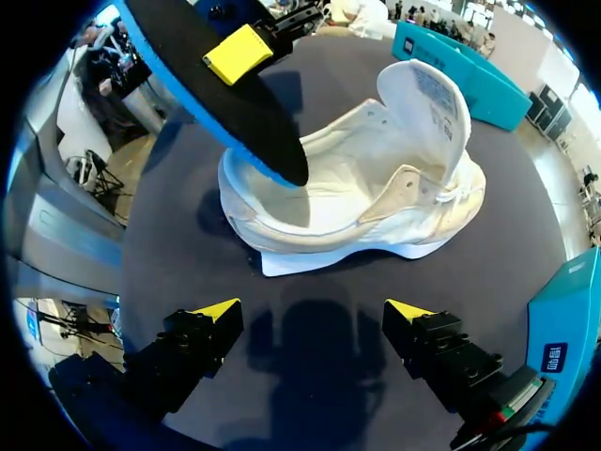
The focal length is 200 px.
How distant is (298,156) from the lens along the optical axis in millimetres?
109

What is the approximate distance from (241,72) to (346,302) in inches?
7.70

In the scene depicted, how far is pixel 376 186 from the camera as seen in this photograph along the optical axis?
0.190m

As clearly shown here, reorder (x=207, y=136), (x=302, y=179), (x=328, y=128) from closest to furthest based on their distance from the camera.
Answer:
(x=302, y=179)
(x=328, y=128)
(x=207, y=136)

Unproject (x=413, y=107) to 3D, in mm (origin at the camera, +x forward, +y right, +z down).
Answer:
(100, 66, -82)

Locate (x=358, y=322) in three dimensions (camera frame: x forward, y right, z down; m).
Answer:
(0.174, 0.043, 0.089)

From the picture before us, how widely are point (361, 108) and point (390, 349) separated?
0.216m

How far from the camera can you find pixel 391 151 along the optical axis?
0.151 meters

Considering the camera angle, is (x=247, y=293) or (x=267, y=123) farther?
(x=247, y=293)

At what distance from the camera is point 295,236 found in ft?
0.382

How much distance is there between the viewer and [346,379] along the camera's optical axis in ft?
0.503

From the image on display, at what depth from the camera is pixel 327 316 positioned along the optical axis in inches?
7.00

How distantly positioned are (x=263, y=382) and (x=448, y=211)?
244mm

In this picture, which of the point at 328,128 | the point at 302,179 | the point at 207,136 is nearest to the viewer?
the point at 302,179

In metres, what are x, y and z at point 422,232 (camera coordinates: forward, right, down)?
(0.155, 0.095, 0.001)

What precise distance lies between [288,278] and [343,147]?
0.132 m

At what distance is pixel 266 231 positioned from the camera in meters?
0.115

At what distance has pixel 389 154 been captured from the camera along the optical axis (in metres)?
0.154

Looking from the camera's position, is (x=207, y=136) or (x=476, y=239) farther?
(x=207, y=136)

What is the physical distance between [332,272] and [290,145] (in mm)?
131

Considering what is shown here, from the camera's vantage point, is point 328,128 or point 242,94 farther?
point 328,128

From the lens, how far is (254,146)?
0.074m

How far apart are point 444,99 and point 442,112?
1.2 cm
